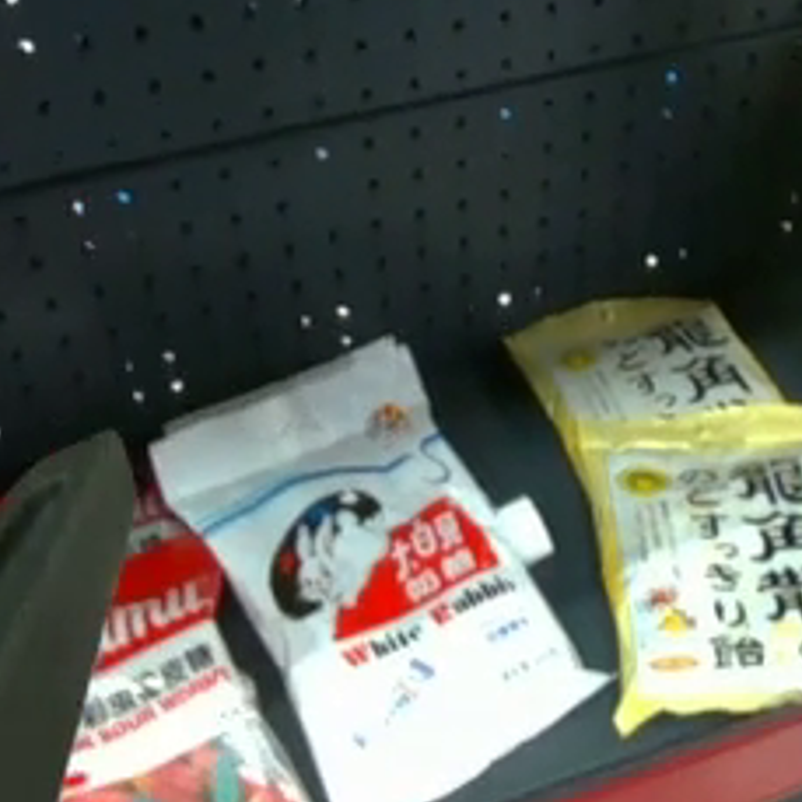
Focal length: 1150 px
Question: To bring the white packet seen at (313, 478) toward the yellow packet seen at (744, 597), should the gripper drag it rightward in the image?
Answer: yes

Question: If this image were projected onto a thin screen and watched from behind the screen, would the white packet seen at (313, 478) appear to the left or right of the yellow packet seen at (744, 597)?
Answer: right

